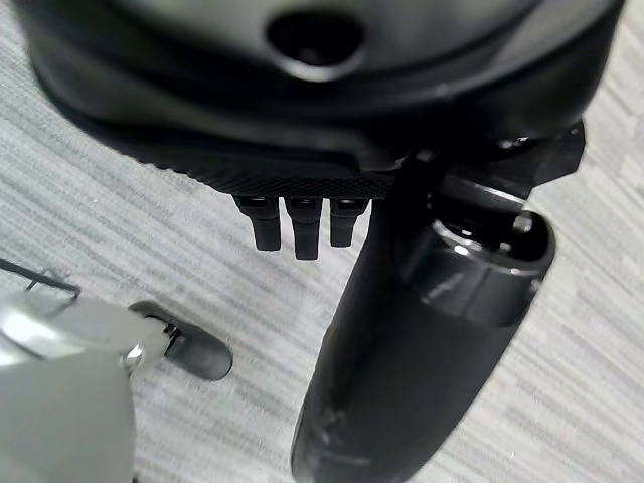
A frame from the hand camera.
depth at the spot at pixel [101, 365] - 205 millimetres
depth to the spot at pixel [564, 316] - 792 millimetres
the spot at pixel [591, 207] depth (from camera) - 854 millimetres
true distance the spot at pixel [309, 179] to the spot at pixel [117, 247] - 564 millimetres
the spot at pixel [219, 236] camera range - 555 millimetres
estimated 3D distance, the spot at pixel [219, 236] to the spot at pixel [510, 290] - 557 millimetres
